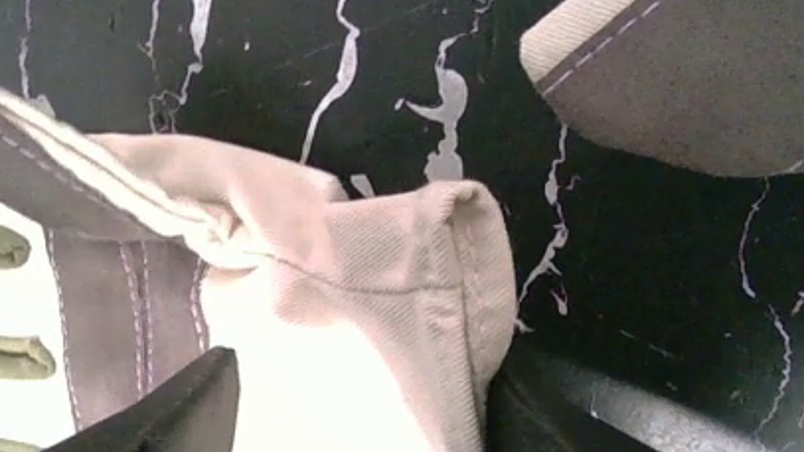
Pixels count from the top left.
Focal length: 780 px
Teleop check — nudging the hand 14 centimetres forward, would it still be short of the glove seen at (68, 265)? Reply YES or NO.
NO.
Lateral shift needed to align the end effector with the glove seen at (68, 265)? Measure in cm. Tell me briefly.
Looks like 8.4 centimetres left.
